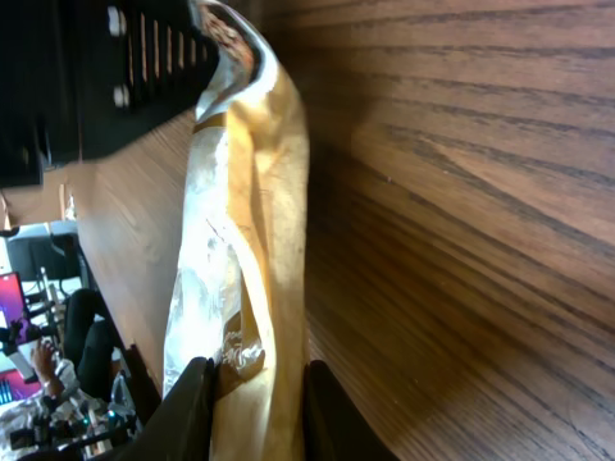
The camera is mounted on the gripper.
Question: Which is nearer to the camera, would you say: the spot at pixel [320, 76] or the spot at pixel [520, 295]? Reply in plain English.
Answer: Checking the spot at pixel [320, 76] against the spot at pixel [520, 295], the one with less depth is the spot at pixel [520, 295].

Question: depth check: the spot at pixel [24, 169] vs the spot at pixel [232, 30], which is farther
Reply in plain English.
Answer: From the camera's viewpoint, the farther of the spot at pixel [24, 169] and the spot at pixel [232, 30] is the spot at pixel [232, 30].

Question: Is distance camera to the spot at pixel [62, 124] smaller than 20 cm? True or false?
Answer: True.

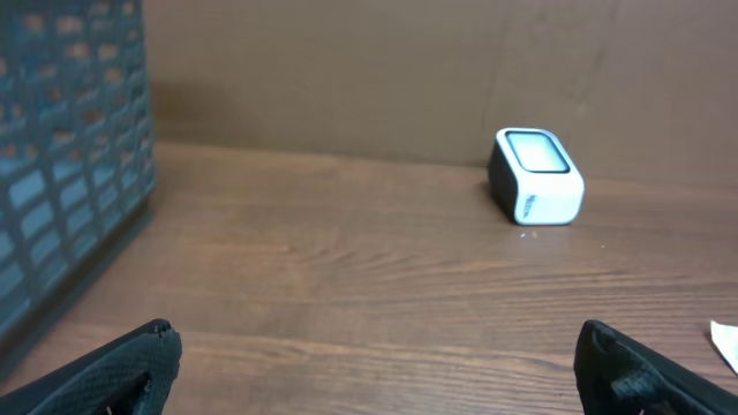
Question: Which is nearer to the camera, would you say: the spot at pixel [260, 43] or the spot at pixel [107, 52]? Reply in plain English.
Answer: Checking the spot at pixel [260, 43] against the spot at pixel [107, 52], the one with less depth is the spot at pixel [107, 52].

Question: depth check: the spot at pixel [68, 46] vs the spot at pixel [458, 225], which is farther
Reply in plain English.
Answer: From the camera's viewpoint, the farther of the spot at pixel [68, 46] and the spot at pixel [458, 225] is the spot at pixel [458, 225].

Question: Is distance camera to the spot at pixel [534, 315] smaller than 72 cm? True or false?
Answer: True.

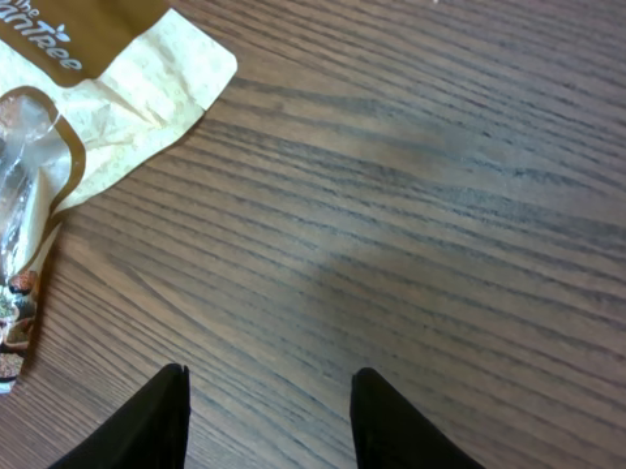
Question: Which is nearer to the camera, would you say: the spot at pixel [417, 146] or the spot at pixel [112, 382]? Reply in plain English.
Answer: Checking the spot at pixel [417, 146] against the spot at pixel [112, 382], the one with less depth is the spot at pixel [417, 146].

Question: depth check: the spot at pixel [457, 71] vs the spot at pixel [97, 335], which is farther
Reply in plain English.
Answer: From the camera's viewpoint, the farther of the spot at pixel [457, 71] and the spot at pixel [97, 335] is the spot at pixel [97, 335].

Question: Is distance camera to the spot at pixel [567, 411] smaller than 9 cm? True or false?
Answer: False.

